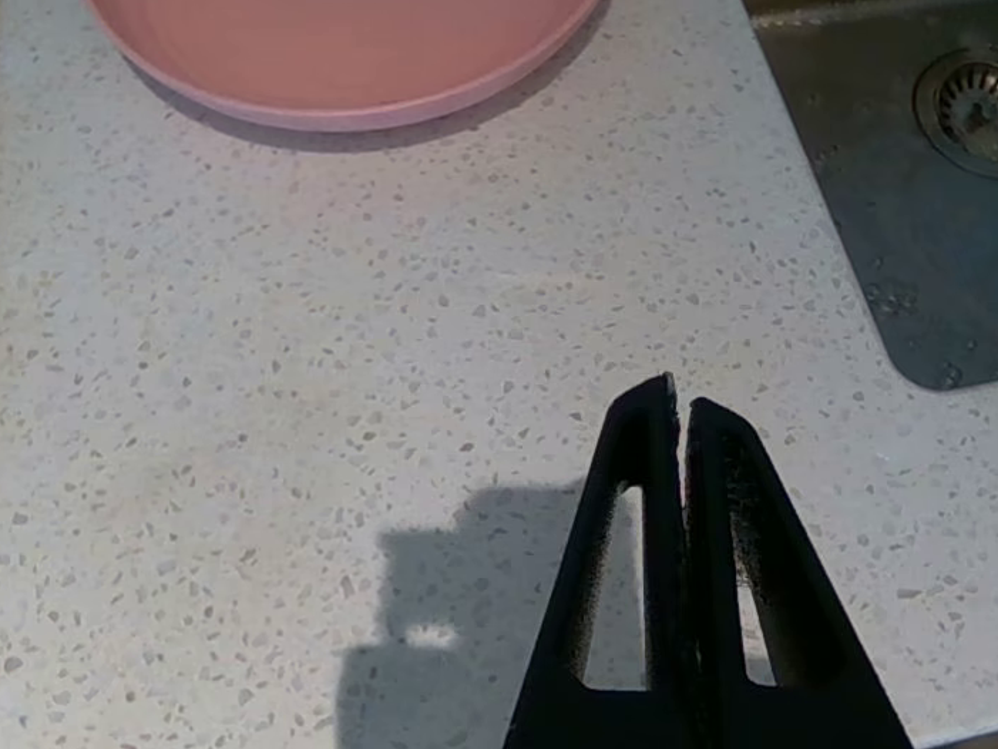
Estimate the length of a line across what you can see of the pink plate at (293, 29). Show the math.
Physical span ≈ 16.0 cm
Edges: (106, 29), (577, 29)
Apparent span = 577 - 106 = 471 px
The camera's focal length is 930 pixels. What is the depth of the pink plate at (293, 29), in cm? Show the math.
Distance from the camera = focal length · physical span / apparent span = 930 · 16.0 / 471 = 31.6 cm
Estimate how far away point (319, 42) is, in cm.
34.3
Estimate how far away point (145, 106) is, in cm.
33.0
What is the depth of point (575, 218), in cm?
31.5
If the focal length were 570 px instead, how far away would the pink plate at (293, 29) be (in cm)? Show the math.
Distance from the camera = focal length · physical span / apparent span = 570 · 16.0 / 471 = 19.4 cm
